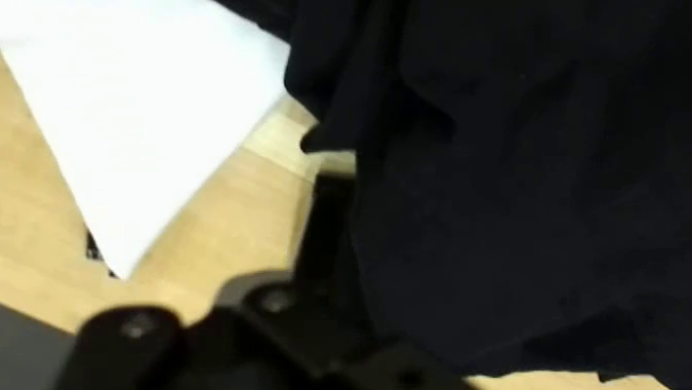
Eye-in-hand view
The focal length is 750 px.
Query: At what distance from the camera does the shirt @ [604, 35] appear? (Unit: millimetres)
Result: About 264mm.
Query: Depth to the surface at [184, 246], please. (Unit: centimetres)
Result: About 42.4cm.
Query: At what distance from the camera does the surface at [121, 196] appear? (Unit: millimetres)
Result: About 398mm.
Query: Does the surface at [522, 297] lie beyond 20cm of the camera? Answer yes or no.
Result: Yes.
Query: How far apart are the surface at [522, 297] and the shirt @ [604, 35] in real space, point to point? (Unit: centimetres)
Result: About 14.7cm.
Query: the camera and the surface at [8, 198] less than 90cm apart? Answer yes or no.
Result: Yes.
